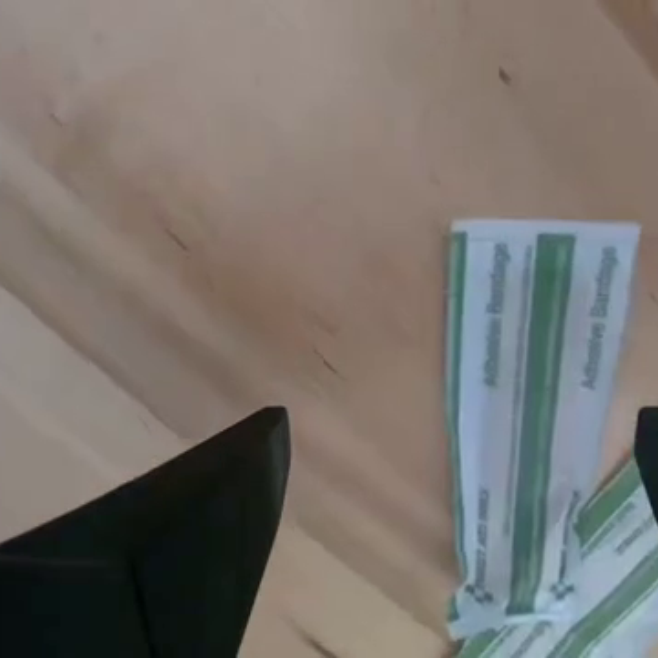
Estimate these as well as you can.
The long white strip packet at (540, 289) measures 0.031 m across.
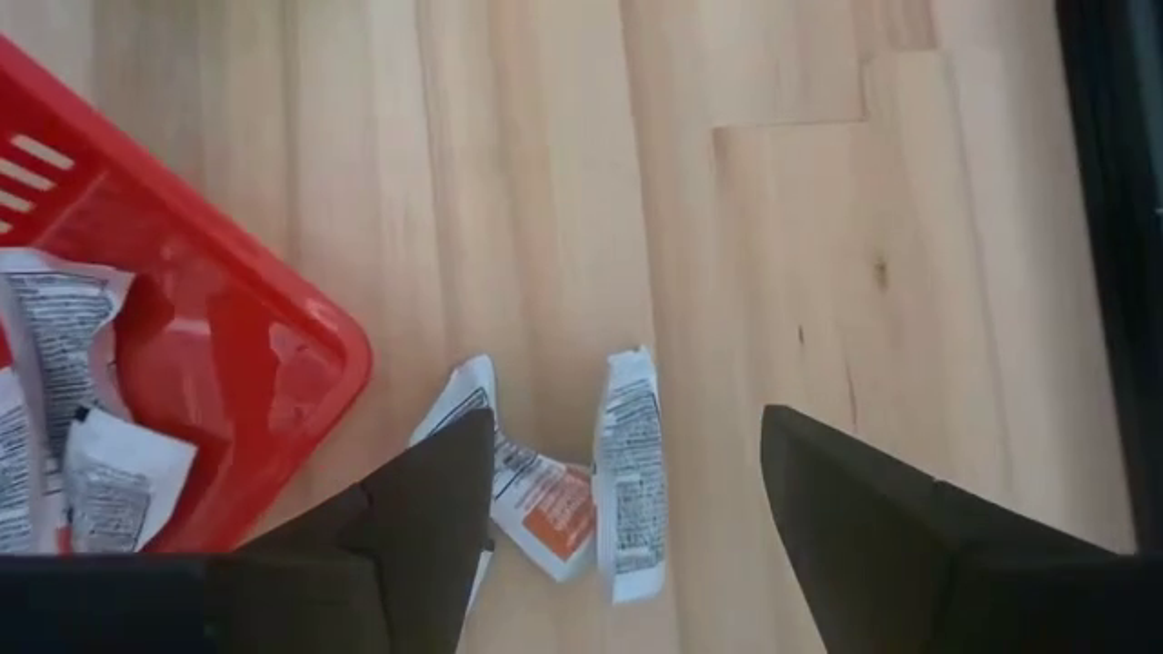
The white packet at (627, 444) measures 0.018 m across.
